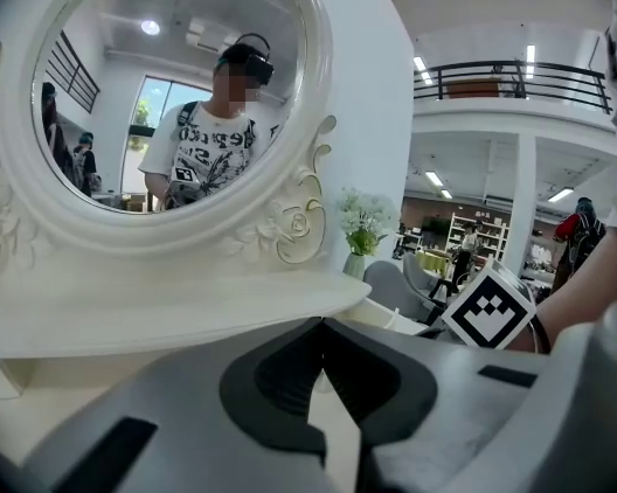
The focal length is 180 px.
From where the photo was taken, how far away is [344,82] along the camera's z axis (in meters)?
0.32

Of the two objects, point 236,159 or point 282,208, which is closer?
point 236,159

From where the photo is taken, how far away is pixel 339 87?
31.8 centimetres

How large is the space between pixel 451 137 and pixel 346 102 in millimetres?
3028

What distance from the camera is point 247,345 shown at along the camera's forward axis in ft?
0.25

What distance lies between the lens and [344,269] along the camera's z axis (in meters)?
0.44

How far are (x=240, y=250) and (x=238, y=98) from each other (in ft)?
0.82

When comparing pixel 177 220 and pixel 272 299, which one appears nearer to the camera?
pixel 177 220

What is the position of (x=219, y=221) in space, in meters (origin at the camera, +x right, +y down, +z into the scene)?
(-0.126, -0.034, 0.235)

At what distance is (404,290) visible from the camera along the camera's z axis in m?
0.77

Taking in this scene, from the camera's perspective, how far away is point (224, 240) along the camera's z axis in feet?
0.85

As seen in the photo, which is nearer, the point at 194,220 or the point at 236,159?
the point at 194,220

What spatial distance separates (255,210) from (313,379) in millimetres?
236

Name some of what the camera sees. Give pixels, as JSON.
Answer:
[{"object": "round mirror", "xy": [172, 87]}]

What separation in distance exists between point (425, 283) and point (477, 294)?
1.27 metres

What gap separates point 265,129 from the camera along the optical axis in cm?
25.9

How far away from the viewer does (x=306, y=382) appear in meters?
0.09

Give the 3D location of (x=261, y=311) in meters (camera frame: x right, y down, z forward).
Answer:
(-0.060, 0.083, 0.218)
